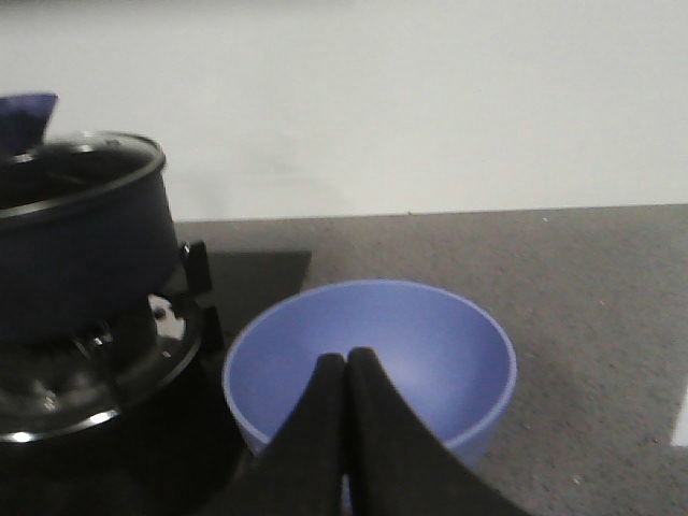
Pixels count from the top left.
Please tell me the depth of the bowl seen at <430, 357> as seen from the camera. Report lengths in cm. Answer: 33.8 cm
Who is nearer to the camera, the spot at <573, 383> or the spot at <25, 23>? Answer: The spot at <573, 383>
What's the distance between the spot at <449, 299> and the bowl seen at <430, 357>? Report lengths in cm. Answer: 4.2 cm
